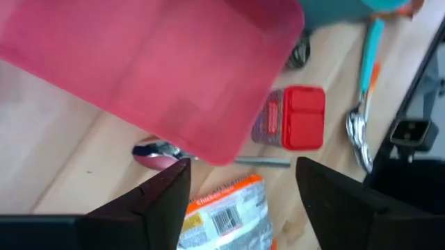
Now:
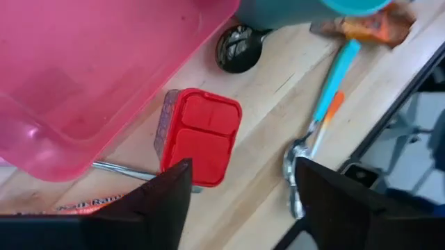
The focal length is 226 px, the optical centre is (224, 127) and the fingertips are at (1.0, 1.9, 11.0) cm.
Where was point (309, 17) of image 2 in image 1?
[349, 16]
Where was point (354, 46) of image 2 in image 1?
[380, 24]
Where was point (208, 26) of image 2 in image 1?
[278, 42]
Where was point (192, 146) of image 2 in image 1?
[301, 124]
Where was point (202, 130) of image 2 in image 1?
[304, 112]
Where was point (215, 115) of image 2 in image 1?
[310, 100]
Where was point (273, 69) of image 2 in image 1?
[321, 59]
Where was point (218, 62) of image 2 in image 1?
[289, 65]
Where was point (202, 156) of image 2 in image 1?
[308, 129]
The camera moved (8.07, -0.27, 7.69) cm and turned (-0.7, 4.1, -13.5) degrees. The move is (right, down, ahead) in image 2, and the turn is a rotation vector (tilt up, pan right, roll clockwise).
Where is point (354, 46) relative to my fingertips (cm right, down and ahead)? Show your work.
Match in image 1: (380, 24)
Lens distortion: small
With the camera's turn undone = (380, 24) rotated by (0.7, -4.1, 13.5) degrees = (377, 62)
Disparity in x = 377 - 354 = 23 px
Pixels from centre = 377 - 224 = 153 px
Depth = (focal length × move right - pixels from centre × move ahead) / disparity = (226 × 8.07 - 153 × 7.69) / 23 = (1823.82 - 1176.57) / 23 = 647.25 / 23 = 28.1 cm
Right of the camera ≈ 16.5 cm
Down from the camera ≈ -10.2 cm
Offset = (right, down, depth) - fingertips = (16.5, -10.2, 28.1) - (1.0, 1.9, 11.0) = (15.5, -12.1, 17.1) cm
Between the fingers? no
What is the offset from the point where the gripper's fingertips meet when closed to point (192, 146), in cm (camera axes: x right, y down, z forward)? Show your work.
Match in image 1: (301, 124)
Lens distortion: small
With the camera's turn undone = (301, 124) rotated by (0.7, -4.1, 13.5) degrees = (282, 137)
Disparity in x = 282 - 192 = 90 px
Pixels from centre = 282 - 224 = 58 px
Depth = (focal length × move right - pixels from centre × move ahead) / disparity = (226 × 8.07 - 58 × 7.69) / 90 = (1823.82 - 446.02) / 90 = 1377.8 / 90 = 15.3 cm
Right of the camera = (x - centre x) × depth / focal length = (192 - 224) × 15.3 / 226 = -2.2 cm
Down from the camera = (y - centre y) × depth / focal length = (146 - 127) × 15.3 / 226 = 1.3 cm
Offset = (right, down, depth) - fingertips = (-2.2, 1.3, 15.3) - (1.0, 1.9, 11.0) = (-3.2, -0.6, 4.3) cm
Between the fingers? no
